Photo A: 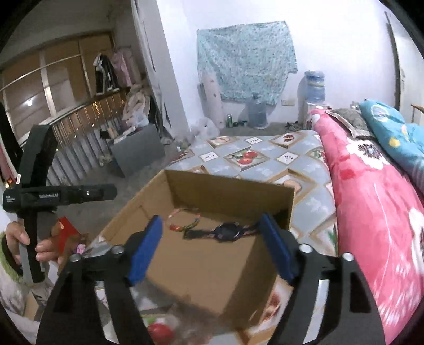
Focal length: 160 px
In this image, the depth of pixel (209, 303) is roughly 21 centimeters.
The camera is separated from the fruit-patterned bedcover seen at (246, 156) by 58 centimeters.
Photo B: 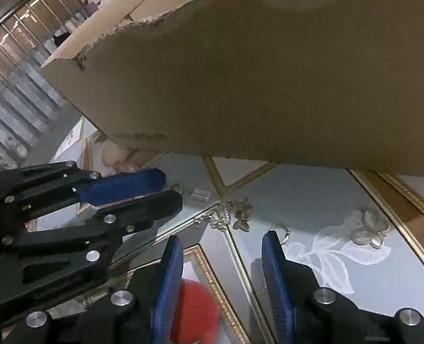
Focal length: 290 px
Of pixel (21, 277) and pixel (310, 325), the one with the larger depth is pixel (21, 277).
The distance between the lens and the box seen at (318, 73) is 10 centimeters.
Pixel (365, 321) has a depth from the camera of 7 centimeters.
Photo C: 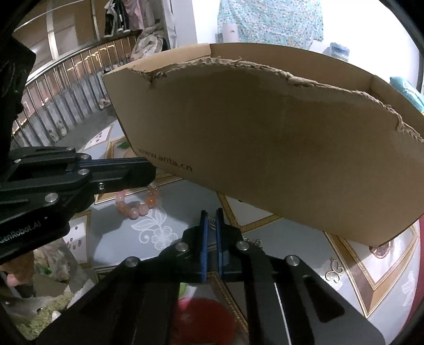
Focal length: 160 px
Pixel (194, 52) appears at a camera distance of 21 centimeters.
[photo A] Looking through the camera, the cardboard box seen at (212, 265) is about 28 centimeters away.
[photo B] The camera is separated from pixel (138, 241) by 19 centimeters.
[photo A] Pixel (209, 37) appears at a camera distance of 162 centimeters.
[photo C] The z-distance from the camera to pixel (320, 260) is 9 centimeters.
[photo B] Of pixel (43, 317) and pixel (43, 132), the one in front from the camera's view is pixel (43, 317).
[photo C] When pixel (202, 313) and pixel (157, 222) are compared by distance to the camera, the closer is pixel (202, 313).
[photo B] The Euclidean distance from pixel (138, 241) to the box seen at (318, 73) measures 16 centimeters.
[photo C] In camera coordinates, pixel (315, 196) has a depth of 9 centimeters.
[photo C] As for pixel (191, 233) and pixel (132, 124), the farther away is pixel (132, 124).
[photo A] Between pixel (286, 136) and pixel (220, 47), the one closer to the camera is pixel (286, 136).
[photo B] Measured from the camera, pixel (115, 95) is 18 centimeters away.
